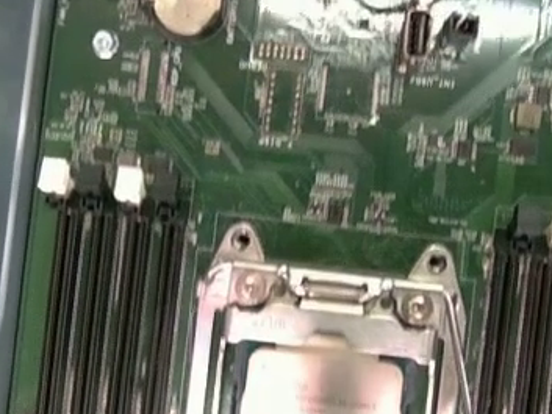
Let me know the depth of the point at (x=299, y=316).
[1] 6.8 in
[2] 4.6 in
1
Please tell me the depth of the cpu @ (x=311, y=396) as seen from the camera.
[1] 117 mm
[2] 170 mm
2
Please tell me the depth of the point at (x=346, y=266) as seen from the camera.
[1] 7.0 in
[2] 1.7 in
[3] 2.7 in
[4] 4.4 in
1
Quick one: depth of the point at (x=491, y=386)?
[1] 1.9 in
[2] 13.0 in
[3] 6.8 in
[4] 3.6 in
3
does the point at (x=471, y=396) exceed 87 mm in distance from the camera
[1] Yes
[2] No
1
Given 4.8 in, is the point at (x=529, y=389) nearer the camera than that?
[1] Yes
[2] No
2
